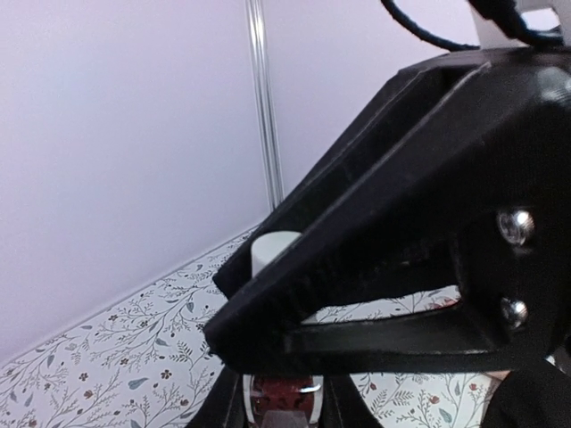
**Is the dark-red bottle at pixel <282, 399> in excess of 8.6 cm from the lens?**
no

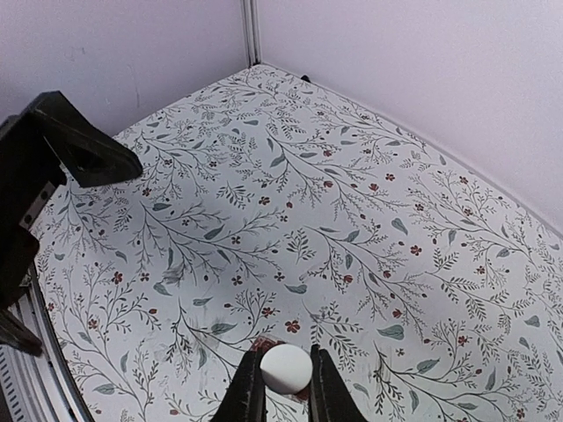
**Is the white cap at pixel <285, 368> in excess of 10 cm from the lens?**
no

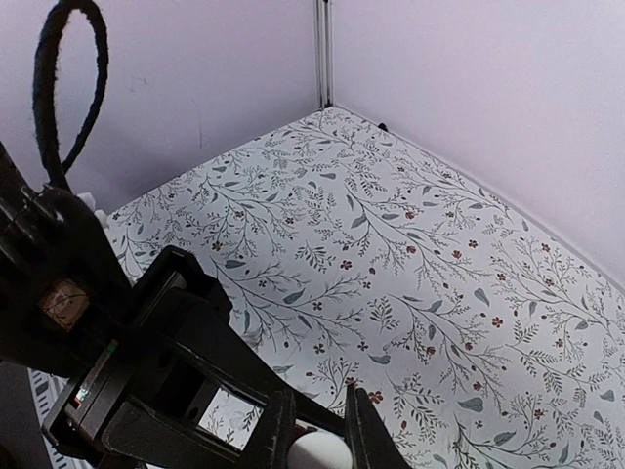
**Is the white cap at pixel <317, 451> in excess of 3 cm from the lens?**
yes

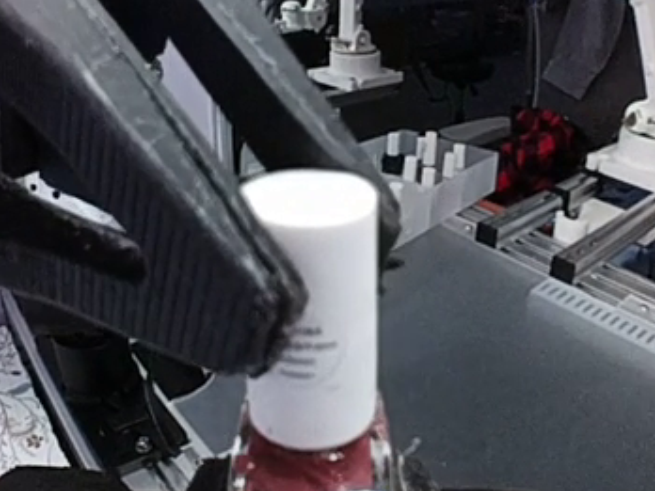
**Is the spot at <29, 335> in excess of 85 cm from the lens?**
no

